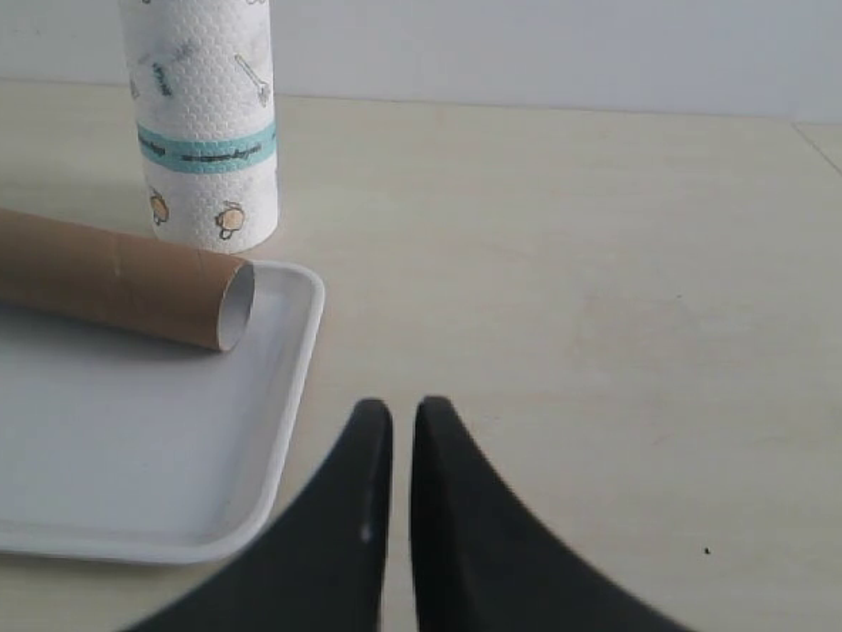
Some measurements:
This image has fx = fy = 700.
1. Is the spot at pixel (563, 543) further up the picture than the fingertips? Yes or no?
no
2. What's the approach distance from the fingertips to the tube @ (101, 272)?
0.233m
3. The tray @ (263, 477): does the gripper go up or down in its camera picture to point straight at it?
down
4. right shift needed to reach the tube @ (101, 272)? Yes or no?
no
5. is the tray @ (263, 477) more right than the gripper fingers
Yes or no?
no
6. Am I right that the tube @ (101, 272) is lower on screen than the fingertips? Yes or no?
no
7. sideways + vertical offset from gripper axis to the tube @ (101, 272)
left 0.153m, then down 0.058m
